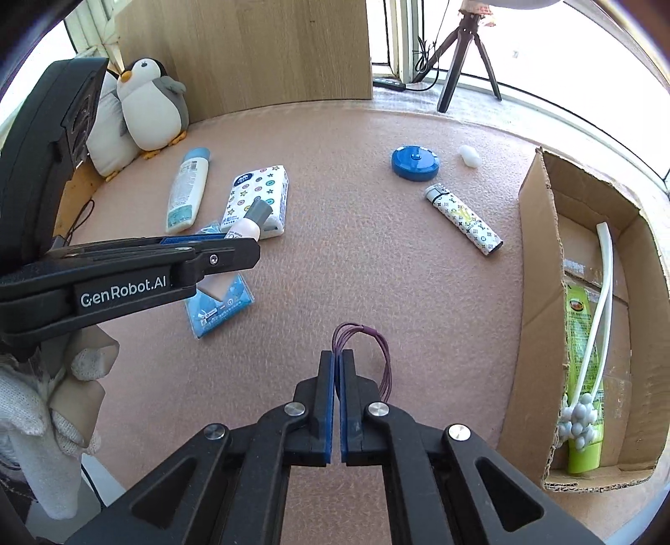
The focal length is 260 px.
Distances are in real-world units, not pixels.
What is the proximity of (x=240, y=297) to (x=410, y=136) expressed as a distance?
0.884 feet

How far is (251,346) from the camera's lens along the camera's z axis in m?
0.180

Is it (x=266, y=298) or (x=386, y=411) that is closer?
(x=386, y=411)

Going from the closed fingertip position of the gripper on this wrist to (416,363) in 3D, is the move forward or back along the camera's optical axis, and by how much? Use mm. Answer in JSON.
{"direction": "forward", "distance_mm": 31}

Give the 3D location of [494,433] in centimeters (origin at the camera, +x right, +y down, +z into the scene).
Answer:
(10.6, 9.5, 12.9)

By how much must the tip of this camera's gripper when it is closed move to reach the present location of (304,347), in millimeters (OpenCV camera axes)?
(-23, 2, 46)

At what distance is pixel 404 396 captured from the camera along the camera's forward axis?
0.152m

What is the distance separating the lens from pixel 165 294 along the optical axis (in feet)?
0.253

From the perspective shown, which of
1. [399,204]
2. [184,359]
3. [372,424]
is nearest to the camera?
[372,424]

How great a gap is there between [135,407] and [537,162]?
41.7 cm

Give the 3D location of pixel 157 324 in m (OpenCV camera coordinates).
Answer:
(-0.168, 0.031, 0.199)

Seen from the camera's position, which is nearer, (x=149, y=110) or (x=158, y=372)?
(x=158, y=372)

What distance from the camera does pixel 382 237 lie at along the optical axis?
0.677ft

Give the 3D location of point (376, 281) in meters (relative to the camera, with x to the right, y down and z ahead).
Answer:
(0.030, -0.007, 0.190)

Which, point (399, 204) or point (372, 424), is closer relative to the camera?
point (372, 424)

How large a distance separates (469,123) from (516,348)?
0.315 m

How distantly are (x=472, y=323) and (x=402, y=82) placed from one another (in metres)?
0.469

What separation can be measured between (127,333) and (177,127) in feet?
1.299

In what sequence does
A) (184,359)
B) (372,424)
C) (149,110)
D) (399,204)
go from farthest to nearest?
(149,110) > (399,204) > (184,359) > (372,424)

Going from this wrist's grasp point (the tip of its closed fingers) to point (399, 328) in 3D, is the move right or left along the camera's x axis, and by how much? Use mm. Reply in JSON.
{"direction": "right", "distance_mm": 42}

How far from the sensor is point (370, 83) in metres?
0.309

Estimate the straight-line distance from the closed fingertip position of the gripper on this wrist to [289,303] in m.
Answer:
0.077

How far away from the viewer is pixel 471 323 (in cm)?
16.6

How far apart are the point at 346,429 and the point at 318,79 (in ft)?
1.513

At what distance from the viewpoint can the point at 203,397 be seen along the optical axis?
0.166 m

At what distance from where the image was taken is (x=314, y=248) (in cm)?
21.0

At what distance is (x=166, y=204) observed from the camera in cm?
27.8
